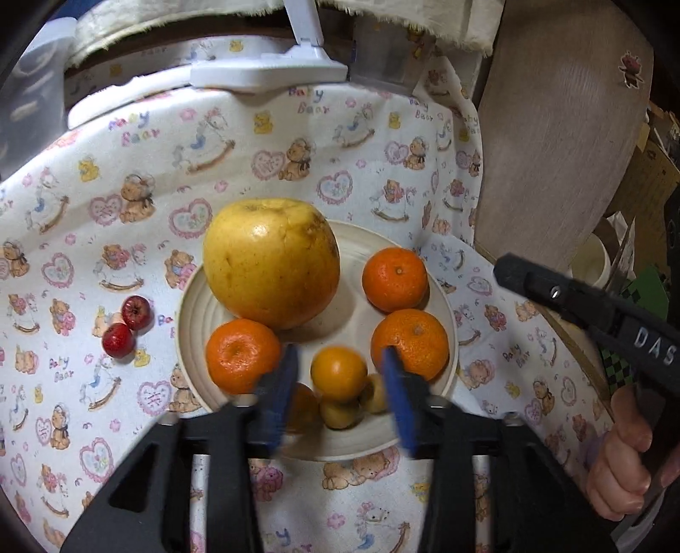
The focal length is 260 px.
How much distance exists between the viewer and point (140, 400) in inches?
4.95

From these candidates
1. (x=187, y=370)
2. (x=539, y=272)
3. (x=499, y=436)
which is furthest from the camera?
(x=187, y=370)

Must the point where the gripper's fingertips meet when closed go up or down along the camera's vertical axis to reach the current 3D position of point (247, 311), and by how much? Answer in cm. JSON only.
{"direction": "up", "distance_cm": 1.9}

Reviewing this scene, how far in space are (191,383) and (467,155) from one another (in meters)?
0.36

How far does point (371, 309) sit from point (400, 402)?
123 millimetres

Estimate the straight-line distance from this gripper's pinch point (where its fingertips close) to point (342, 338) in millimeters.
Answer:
52

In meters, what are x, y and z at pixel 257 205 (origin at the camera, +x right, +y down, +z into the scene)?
(-0.050, -0.048, 0.152)

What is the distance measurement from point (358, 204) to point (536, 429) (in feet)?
0.90

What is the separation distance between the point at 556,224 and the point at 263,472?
357mm

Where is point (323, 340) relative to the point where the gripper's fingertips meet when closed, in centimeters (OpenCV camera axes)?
(-1.0, 0.5, 4.8)

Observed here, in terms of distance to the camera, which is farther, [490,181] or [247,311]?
[490,181]

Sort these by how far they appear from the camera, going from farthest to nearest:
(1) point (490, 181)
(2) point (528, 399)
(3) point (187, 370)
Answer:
(1) point (490, 181) > (2) point (528, 399) > (3) point (187, 370)

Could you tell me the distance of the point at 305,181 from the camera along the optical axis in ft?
0.71

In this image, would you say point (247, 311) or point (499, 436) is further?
point (247, 311)

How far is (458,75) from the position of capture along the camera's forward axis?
0.727 ft

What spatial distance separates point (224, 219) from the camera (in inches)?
5.40

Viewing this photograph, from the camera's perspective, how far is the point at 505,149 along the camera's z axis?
0.24 meters

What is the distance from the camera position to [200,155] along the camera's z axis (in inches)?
5.88

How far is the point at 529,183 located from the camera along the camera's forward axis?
0.756ft

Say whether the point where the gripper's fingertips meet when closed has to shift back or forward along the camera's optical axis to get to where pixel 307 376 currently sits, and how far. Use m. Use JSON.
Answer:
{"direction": "forward", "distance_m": 0.029}

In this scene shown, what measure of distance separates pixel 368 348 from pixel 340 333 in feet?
0.07

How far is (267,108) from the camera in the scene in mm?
154

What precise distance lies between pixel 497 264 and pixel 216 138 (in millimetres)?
195

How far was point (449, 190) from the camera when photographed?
312 millimetres

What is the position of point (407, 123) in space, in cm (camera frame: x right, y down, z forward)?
(7.1, -16.4, 22.5)

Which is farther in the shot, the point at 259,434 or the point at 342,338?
the point at 342,338

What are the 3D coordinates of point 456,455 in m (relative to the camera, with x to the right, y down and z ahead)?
(0.031, 0.045, 0.053)
